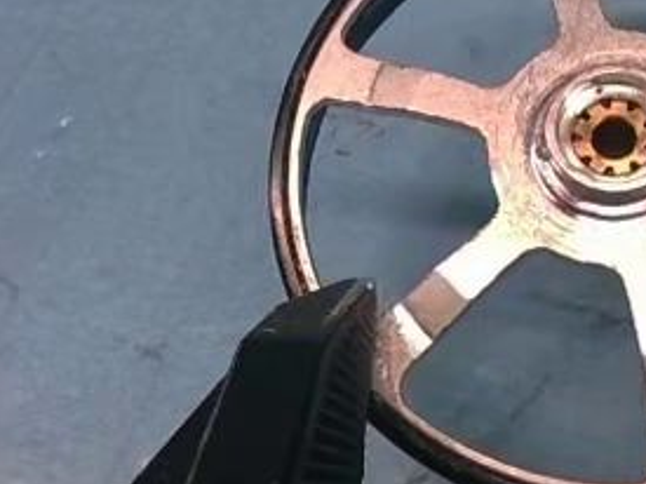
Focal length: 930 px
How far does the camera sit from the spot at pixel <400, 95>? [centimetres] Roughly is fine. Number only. 12
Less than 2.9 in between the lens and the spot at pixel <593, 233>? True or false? False.
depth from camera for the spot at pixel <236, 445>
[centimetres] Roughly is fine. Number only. 7
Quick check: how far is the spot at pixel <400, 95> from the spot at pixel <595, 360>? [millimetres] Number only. 45
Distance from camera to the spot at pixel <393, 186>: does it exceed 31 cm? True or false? False.
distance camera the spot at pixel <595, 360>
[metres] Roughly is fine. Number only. 0.13
